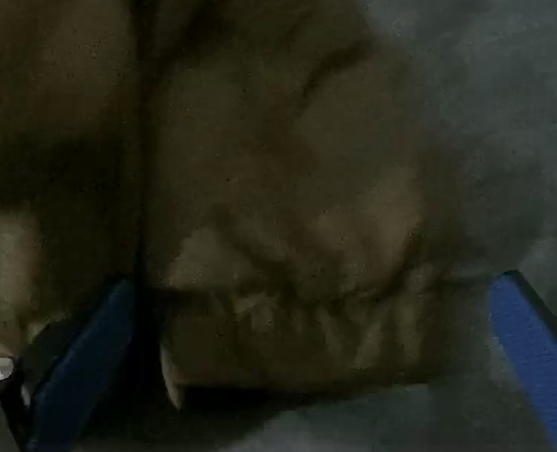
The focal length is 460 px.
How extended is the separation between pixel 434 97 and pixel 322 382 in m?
0.145

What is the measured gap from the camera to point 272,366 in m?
0.165

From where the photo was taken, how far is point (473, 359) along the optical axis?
150 millimetres

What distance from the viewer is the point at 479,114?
19.8 centimetres

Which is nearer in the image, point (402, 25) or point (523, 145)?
point (523, 145)

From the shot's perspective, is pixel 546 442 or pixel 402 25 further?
pixel 402 25

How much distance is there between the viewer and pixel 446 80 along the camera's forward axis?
8.44 inches

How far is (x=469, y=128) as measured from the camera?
0.196m

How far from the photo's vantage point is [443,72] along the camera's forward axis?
21.8cm

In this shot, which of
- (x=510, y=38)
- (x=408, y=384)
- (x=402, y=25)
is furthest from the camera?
(x=402, y=25)

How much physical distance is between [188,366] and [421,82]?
0.176 m

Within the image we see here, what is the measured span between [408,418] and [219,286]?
3.29 inches

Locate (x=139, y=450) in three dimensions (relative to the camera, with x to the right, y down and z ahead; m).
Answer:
(-0.063, 0.103, 0.182)

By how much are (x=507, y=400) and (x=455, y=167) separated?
103mm

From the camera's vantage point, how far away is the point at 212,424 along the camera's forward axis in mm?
177

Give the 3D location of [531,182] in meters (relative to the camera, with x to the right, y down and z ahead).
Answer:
(0.107, -0.016, 0.172)

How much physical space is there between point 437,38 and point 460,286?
14.6cm

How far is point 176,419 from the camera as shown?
7.24 inches

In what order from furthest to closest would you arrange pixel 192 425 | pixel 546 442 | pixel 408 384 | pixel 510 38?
pixel 510 38
pixel 192 425
pixel 408 384
pixel 546 442

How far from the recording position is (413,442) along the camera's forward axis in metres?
0.144

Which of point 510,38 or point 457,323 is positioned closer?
point 457,323

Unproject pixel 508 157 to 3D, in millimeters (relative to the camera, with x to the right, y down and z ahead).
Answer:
(101, -28, 182)

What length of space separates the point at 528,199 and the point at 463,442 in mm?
101
